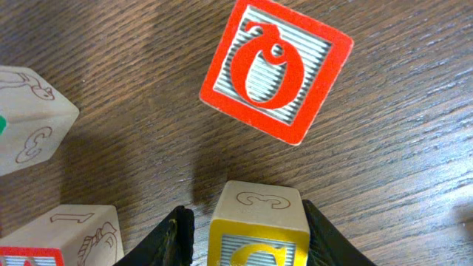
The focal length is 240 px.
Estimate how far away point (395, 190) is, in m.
0.09
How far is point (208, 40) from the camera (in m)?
0.09
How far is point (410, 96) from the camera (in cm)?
8.5
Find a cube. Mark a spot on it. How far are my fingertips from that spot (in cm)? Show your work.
Where the fingertips would meet: pixel (234, 218), depth ≈ 9.5 cm
Cube: pixel (260, 233), depth ≈ 7.0 cm
Forward = object depth - fingertip depth = 7.0 - 9.5 = -2.5 cm
Right of the fingertips ≈ 0.8 cm
Down from the fingertips ≈ -0.5 cm
Distance = √(forward² + right² + down²) = √((-2.5)² + 0.8² + (-0.5)²) = 2.7 cm
